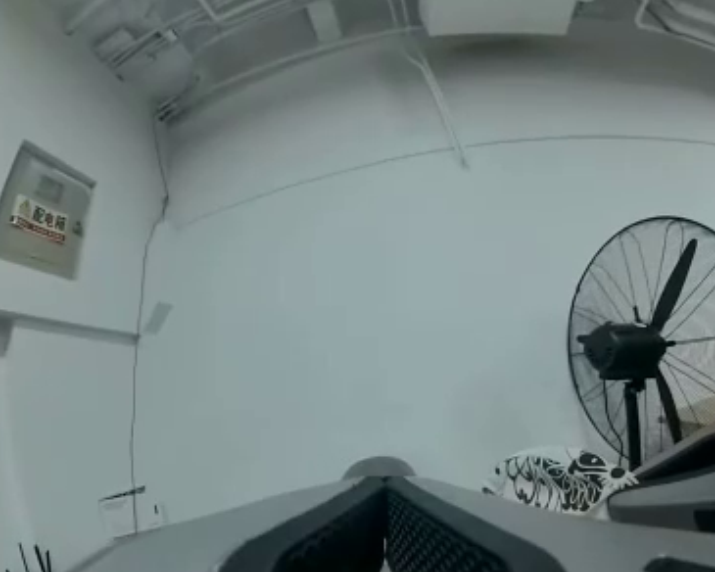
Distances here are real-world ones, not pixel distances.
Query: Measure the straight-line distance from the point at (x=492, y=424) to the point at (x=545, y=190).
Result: Straight line: 1.11 m.
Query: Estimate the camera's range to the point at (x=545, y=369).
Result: I'd estimate 1.04 m.
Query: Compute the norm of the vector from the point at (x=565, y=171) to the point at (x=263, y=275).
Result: Just about 1.60 m.
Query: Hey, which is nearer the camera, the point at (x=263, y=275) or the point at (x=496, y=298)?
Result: The point at (x=496, y=298) is nearer the lens.
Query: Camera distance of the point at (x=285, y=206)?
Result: I'd say 1.57 m.
